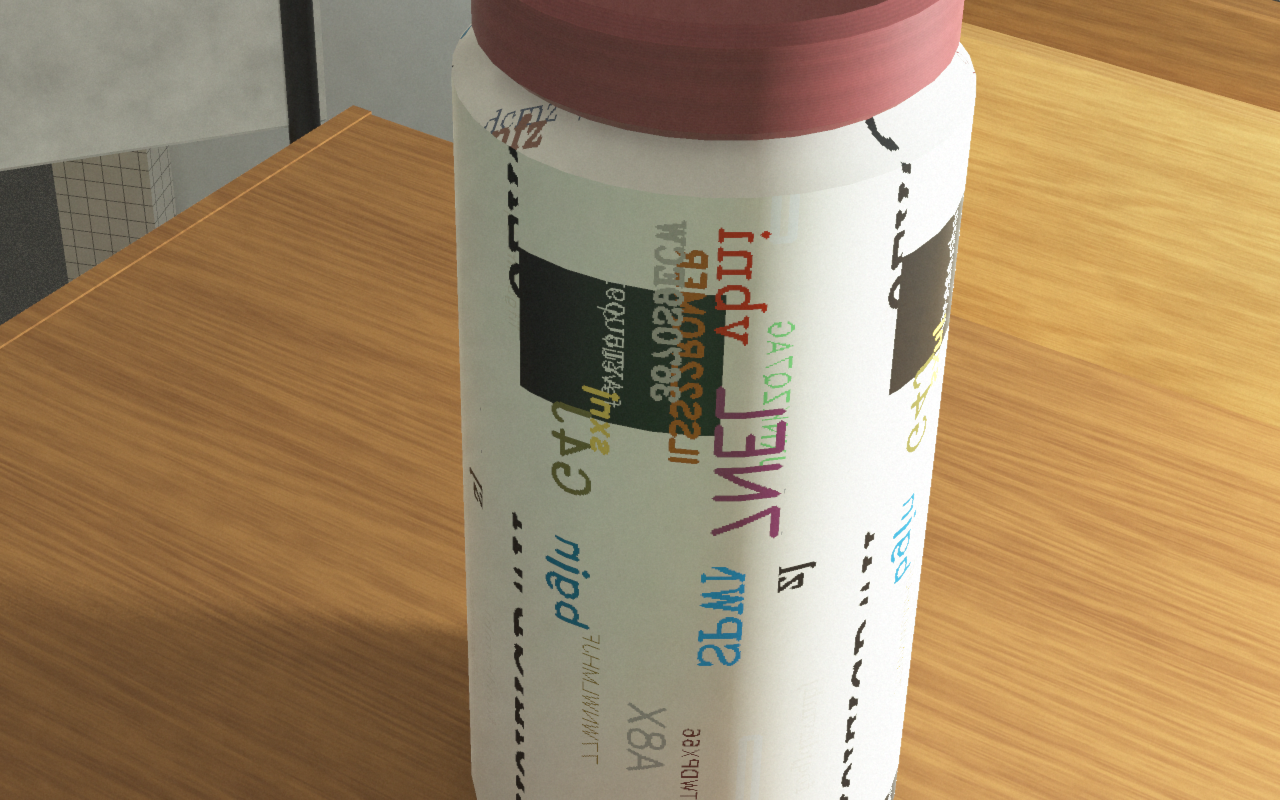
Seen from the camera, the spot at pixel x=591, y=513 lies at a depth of 0.31 meters.
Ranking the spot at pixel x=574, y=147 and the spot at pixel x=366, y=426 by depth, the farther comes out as the spot at pixel x=366, y=426.
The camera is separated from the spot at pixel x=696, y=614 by 0.31 meters.
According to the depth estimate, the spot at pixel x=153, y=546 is 0.42 meters from the camera.
